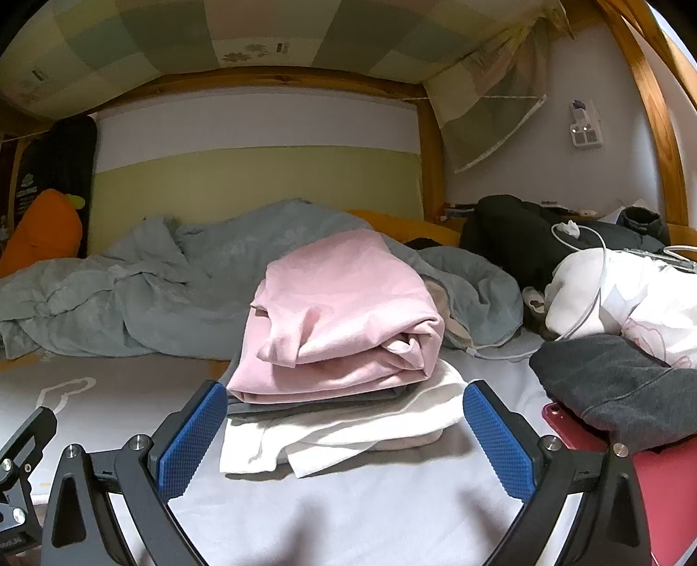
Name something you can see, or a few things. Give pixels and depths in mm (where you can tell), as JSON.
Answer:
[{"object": "bed sheet", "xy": [347, 519], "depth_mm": 140}, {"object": "crumpled grey-blue duvet", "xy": [140, 303], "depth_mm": 437}, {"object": "cable", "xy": [605, 266]}, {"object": "black garment", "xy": [508, 229], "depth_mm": 502}, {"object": "dark grey garment", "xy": [623, 385]}, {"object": "pink garment", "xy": [342, 321], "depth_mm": 175}]

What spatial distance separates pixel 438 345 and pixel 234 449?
0.175 metres

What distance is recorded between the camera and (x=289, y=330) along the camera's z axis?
0.538 feet

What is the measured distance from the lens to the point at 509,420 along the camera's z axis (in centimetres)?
6.7

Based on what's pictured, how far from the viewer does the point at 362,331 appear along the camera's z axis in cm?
16.1

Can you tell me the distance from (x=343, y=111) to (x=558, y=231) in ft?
3.160

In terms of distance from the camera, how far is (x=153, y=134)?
2.584 feet

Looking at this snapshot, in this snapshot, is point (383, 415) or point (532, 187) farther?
point (532, 187)

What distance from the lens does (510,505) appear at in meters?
0.124

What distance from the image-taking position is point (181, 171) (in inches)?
33.55

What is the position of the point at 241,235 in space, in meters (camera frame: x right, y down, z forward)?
(-0.299, -0.137, 0.751)

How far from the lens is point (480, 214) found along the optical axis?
1.995ft

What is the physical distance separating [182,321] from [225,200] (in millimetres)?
638

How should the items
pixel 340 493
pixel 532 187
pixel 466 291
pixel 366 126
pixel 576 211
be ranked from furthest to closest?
pixel 366 126
pixel 532 187
pixel 576 211
pixel 466 291
pixel 340 493

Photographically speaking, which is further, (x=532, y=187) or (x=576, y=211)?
(x=532, y=187)

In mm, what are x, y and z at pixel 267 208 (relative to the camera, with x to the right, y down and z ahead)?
(-245, -228, 819)

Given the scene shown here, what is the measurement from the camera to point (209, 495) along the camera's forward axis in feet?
0.497

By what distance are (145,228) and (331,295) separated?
2.812 ft
